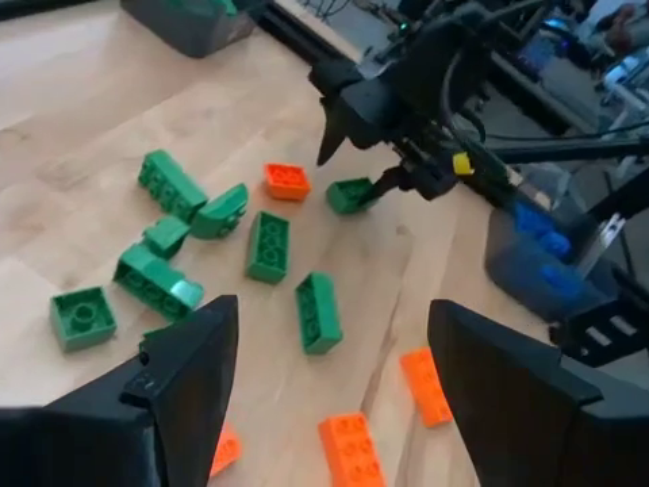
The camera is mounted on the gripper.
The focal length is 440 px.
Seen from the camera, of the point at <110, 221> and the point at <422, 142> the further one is the point at <422, 142>.
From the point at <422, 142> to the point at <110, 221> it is 295mm.
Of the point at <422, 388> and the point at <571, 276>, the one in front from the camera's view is the point at <422, 388>.
